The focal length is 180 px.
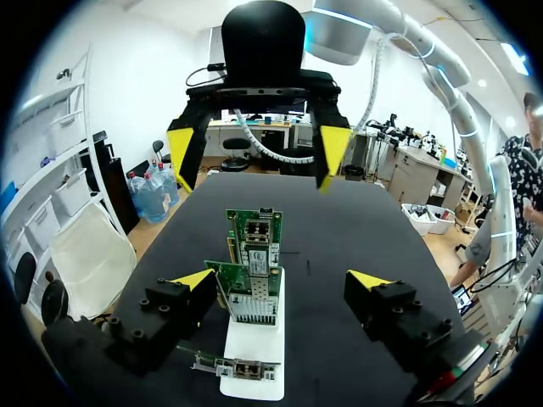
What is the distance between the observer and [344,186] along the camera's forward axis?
24.02 inches

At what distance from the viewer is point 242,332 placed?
7.78 inches

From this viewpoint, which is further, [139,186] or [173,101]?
[173,101]

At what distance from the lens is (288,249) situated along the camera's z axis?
352mm

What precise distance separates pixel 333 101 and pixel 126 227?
1.98 meters

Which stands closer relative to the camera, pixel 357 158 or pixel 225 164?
pixel 225 164

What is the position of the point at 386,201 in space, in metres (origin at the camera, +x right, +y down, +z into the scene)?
(0.369, -0.021, 0.540)

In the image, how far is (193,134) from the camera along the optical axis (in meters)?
0.11

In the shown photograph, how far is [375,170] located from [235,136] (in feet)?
7.56

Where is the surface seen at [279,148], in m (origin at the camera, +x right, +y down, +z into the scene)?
(-0.002, -0.768, 2.256)

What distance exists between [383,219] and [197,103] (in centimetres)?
51.0

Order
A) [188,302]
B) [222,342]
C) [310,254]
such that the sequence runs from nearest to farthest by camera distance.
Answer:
[188,302] < [222,342] < [310,254]

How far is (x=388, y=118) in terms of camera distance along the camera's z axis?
228.4 cm

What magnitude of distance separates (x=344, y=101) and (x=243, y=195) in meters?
2.69

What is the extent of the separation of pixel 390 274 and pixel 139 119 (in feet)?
8.63

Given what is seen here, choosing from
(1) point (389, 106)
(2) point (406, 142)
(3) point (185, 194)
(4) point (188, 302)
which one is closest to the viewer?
(4) point (188, 302)

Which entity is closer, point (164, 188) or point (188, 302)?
point (188, 302)

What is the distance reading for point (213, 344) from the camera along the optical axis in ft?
0.60

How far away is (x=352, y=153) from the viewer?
263.7 centimetres

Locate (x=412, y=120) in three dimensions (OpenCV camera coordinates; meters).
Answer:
(2.285, -1.488, 2.162)

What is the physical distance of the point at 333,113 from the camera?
0.12 m

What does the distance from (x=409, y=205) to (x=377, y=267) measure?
5.866 ft

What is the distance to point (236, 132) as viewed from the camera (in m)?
2.78
